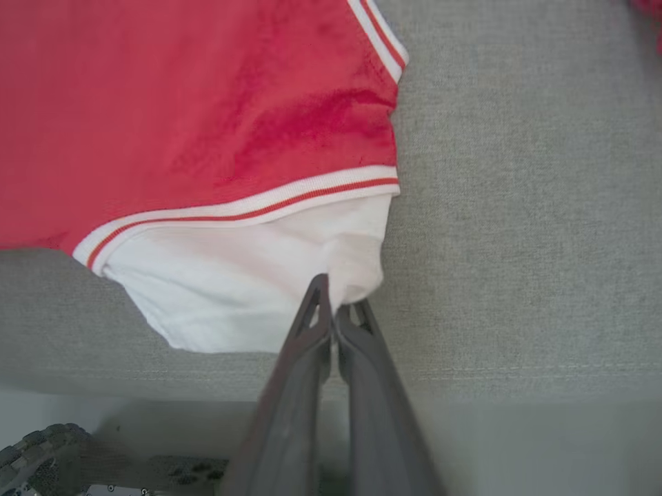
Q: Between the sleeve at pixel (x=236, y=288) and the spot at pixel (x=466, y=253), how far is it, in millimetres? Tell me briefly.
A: The distance is about 118 millimetres.
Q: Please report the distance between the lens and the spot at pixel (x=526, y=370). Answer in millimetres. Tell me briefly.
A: Estimated at 171 millimetres.
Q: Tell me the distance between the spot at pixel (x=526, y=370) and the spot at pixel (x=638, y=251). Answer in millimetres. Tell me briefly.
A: roughly 85 millimetres
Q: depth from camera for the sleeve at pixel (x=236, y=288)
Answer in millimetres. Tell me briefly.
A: It's about 154 millimetres away.
